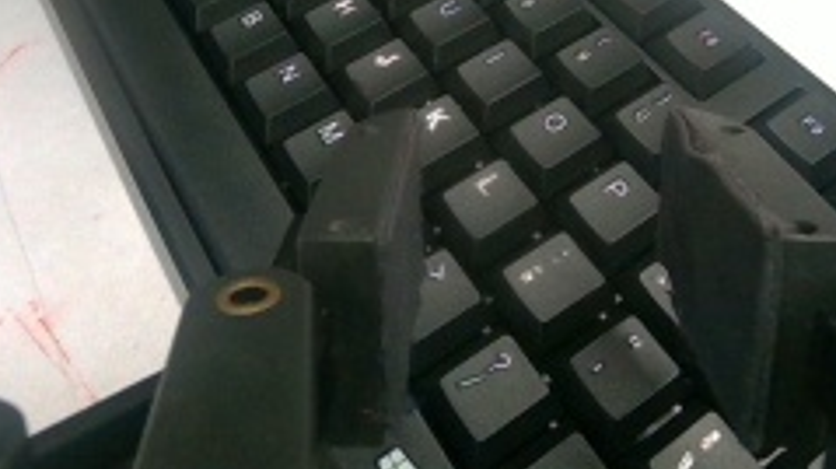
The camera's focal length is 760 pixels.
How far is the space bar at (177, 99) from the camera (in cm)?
15.4
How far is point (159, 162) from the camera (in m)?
0.15
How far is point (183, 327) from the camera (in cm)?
6.6
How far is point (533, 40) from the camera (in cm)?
16.3
